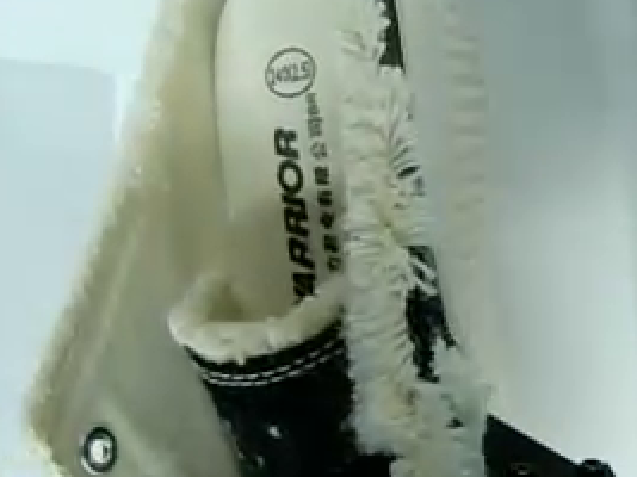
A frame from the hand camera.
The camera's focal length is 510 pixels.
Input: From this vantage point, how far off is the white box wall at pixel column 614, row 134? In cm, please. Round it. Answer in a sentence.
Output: The white box wall at pixel column 614, row 134 has a depth from the camera of 17 centimetres.
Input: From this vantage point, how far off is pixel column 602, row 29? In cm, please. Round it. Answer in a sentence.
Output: Pixel column 602, row 29 has a depth from the camera of 17 centimetres.
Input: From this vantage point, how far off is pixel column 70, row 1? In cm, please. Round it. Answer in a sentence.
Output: Pixel column 70, row 1 has a depth from the camera of 32 centimetres.
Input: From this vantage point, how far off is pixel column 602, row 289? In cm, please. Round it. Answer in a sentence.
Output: Pixel column 602, row 289 has a depth from the camera of 18 centimetres.
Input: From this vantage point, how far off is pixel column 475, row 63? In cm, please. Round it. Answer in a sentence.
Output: Pixel column 475, row 63 has a depth from the camera of 20 centimetres.
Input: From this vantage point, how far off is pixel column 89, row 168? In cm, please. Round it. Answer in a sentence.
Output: Pixel column 89, row 168 has a depth from the camera of 30 centimetres.
